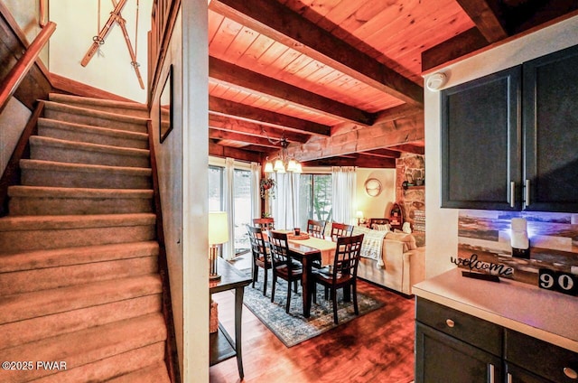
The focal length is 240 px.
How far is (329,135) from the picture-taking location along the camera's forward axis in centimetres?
409

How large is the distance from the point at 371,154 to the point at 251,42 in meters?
5.37

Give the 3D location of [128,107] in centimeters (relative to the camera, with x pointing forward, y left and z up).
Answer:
(280, 187, 98)

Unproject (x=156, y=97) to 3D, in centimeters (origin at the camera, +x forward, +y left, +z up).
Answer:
(220, 121, 87)

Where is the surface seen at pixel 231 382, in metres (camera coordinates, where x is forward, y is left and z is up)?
(1.93, 0.46, -1.53)

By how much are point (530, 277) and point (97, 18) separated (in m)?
5.30

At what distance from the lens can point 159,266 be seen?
65.9 inches

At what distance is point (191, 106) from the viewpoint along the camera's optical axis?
1158mm

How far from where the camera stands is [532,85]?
4.24 ft

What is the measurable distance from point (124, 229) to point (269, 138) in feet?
9.17

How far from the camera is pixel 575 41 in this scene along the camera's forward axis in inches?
50.7

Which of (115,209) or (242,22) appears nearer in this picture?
(242,22)

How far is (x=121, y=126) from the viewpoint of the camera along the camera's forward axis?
2596mm

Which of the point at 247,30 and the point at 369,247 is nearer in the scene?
the point at 247,30

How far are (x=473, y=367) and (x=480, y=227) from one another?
91cm

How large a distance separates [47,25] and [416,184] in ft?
24.0

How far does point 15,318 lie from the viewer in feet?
3.92

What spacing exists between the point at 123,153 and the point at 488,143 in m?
2.88

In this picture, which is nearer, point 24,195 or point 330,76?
point 24,195

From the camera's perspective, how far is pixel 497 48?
1563mm

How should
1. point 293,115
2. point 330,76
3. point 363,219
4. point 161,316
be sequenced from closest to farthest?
1. point 161,316
2. point 330,76
3. point 293,115
4. point 363,219

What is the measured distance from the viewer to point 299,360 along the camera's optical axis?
2162 mm

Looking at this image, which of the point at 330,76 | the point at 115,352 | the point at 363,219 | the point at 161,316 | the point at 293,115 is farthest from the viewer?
the point at 363,219
